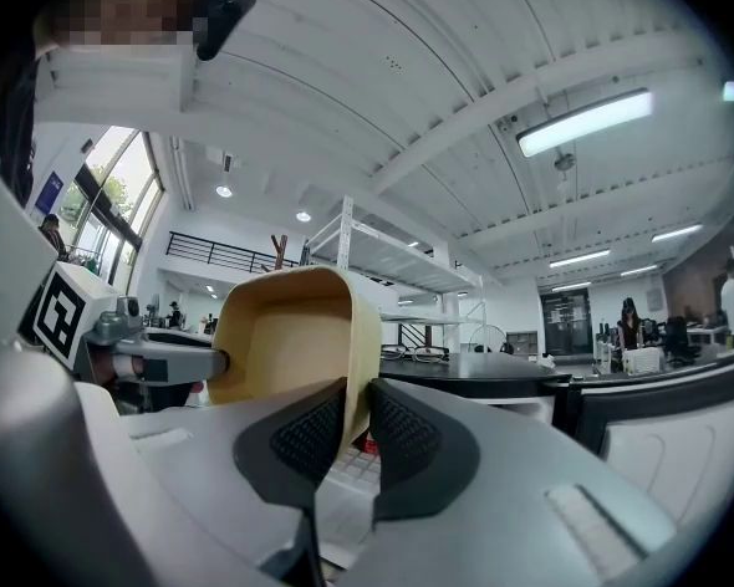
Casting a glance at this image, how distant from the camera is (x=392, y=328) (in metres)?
4.251

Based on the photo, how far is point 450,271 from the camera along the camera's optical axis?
5.185 ft

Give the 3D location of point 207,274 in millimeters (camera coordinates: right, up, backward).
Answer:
(-4985, 569, -4797)

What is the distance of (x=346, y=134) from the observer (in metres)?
1.324

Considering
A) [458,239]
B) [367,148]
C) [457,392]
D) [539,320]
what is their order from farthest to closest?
[539,320], [458,239], [367,148], [457,392]

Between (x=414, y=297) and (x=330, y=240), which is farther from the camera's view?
(x=414, y=297)

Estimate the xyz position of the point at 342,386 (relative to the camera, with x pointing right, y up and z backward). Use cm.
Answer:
(-1.3, -5.2, -9.9)

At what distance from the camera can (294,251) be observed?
230.99 inches

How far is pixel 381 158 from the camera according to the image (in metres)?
1.587

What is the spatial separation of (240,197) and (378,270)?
5237 millimetres

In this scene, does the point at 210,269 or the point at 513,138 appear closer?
the point at 513,138

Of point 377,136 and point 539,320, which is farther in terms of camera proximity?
point 539,320

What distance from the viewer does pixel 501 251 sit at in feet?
10.329

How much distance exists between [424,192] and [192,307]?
6.874m

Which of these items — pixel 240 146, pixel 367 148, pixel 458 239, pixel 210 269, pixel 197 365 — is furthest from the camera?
pixel 210 269

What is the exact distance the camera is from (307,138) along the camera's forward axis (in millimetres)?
1334

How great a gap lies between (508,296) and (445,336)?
317.4 centimetres

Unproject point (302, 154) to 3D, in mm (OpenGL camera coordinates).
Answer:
(-571, 1233, -1388)

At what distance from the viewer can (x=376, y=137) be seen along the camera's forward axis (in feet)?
4.428

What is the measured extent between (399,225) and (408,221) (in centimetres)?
12.4

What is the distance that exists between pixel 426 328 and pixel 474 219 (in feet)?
10.701

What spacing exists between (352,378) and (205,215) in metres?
7.474

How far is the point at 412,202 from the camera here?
2.201 m
